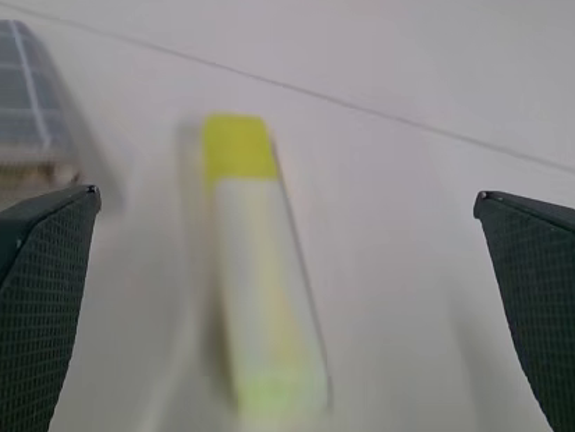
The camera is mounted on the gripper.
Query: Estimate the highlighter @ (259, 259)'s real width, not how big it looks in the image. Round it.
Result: 1 inch
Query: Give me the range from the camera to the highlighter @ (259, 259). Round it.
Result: 7 inches
